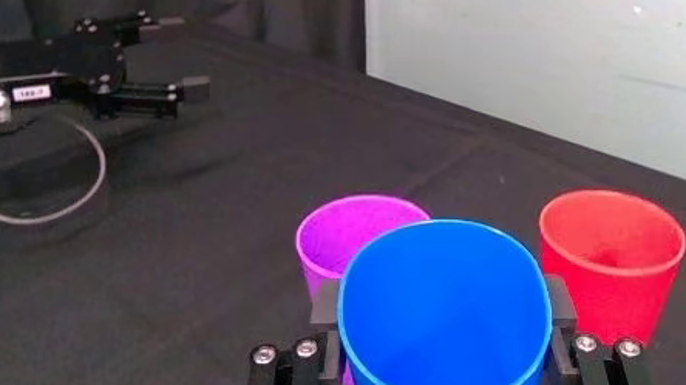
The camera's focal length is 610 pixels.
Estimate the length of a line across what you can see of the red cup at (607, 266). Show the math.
Physical size ≈ 5.8 cm
Edges: (541, 242), (670, 289)
Size in pixels = √((670 - 541)² + (289 - 242)²) = 137 px
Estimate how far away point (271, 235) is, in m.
0.413
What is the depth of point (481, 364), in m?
0.189
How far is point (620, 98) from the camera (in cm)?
79.6
